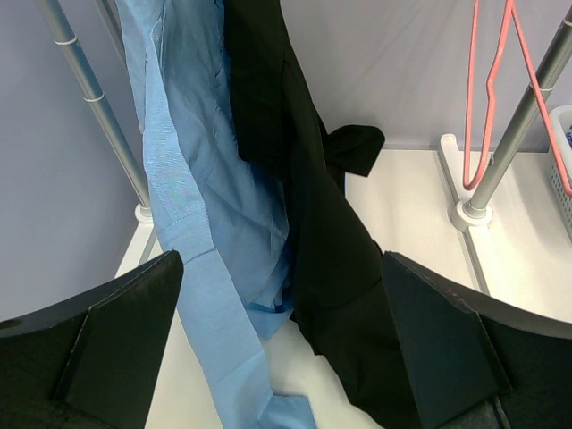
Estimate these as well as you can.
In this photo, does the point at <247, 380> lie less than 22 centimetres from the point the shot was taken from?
No.
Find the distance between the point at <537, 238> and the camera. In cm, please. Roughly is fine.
55 centimetres.
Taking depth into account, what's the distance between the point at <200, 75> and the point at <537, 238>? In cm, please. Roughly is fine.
56 centimetres.
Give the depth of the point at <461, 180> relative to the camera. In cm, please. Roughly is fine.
60 centimetres.
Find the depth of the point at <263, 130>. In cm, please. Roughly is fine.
27 centimetres.
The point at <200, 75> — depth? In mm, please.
319 millimetres.
